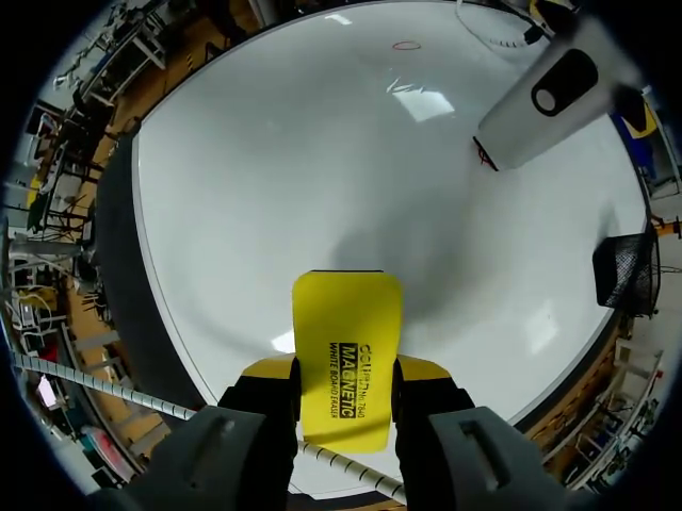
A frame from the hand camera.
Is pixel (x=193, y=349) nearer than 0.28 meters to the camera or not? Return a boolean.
True
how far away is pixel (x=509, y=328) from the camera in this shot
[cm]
15.1 centimeters.
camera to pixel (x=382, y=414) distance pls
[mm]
89 millimeters.
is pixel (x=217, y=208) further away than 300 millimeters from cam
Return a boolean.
False
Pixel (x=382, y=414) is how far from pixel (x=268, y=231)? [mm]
146 millimeters.
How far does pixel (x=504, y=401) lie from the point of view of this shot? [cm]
14.9 centimeters.
